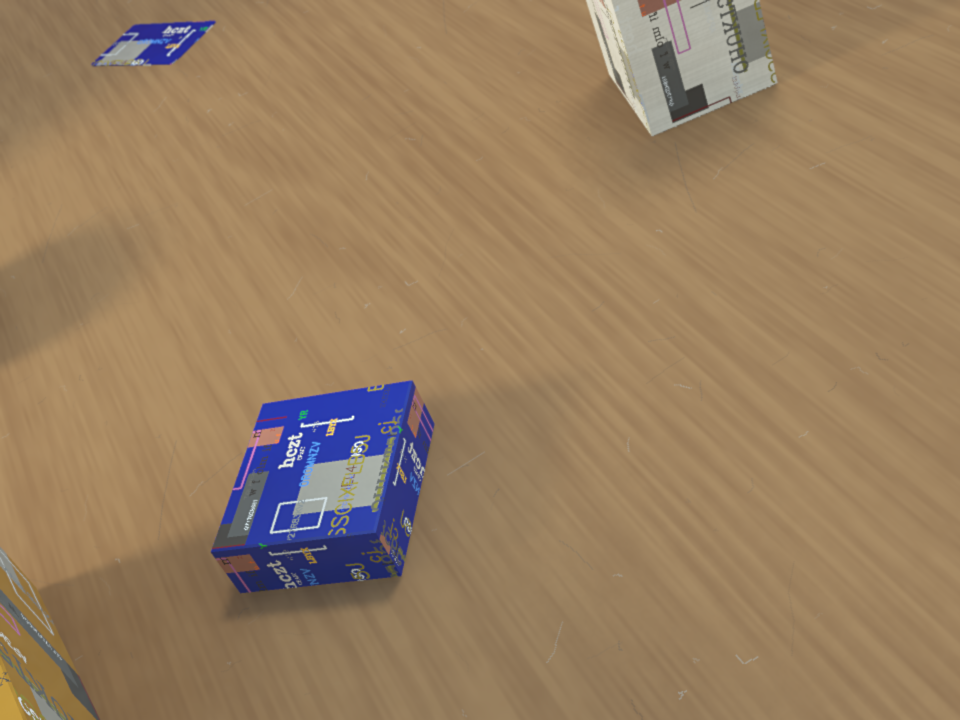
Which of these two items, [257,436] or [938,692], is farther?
[257,436]

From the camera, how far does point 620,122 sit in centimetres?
68.2

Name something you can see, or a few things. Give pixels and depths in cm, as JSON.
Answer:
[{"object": "card", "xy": [153, 44], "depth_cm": 96.0}]

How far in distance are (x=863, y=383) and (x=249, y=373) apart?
0.28 m

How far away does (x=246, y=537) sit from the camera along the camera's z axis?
50.7cm

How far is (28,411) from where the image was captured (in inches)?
26.37

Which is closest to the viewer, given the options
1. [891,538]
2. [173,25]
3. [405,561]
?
[891,538]

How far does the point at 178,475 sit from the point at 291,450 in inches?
3.27

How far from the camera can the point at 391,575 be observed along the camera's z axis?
0.50 meters

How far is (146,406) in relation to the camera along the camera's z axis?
0.64 m

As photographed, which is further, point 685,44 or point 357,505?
point 685,44

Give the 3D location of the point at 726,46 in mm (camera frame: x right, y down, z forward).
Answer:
(118, -150, 642)

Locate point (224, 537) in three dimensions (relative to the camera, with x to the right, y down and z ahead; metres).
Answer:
(-0.097, 0.068, 0.511)

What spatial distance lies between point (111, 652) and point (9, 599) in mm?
53

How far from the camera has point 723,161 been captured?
0.63 meters

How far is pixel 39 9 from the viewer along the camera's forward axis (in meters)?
1.10

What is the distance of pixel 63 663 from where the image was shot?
0.51m

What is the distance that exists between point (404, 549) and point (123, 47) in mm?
599
